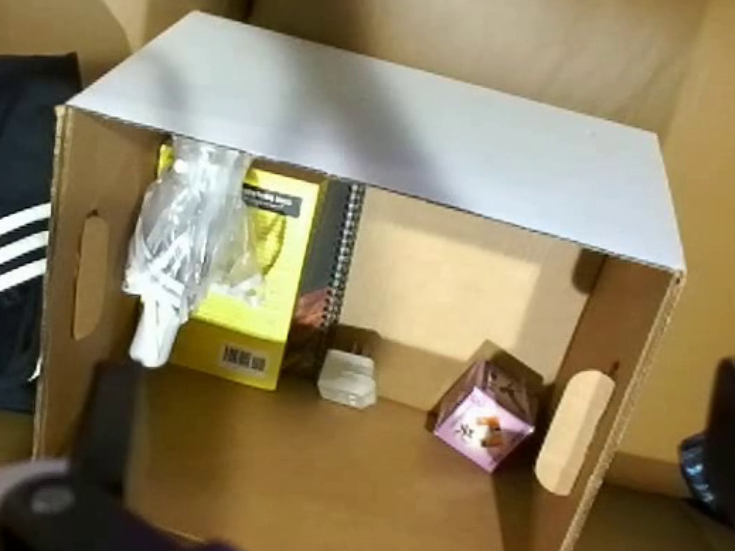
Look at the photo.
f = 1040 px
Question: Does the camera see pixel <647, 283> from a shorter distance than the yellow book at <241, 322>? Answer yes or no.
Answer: yes

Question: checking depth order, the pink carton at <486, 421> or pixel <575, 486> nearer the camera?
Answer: Pixel <575, 486> is nearer the lens.

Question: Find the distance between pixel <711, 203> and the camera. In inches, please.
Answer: Pixel <711, 203> sits about 34.0 inches away.

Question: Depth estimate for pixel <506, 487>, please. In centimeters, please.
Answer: About 86.4 centimeters.

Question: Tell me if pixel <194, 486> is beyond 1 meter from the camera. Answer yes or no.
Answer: no

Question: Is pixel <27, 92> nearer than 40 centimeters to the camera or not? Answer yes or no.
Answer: no

